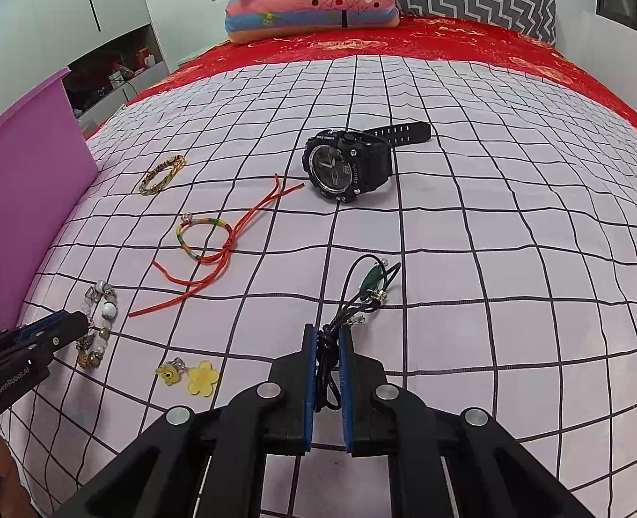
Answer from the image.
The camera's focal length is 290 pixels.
The real-world distance between the surface at x=373, y=286 and the surface at x=260, y=99 is approximately 14 inches.
The camera is separated from the surface at x=373, y=286 by 6 inches.
Taking the surface at x=472, y=462 as the reference, the surface at x=164, y=52 is farther away by 62 inches.
The z-distance from the camera to the surface at x=380, y=200 is 8 inches.
From the viewpoint of this photo, the surface at x=267, y=477 is 4 inches away.
Looking through the camera, the surface at x=254, y=272 is about 7 inches away.
Along the camera's viewing axis, the surface at x=260, y=99 is 14 inches out.
The vector from the surface at x=472, y=462 to the surface at x=267, y=477 has a length of 4 inches.
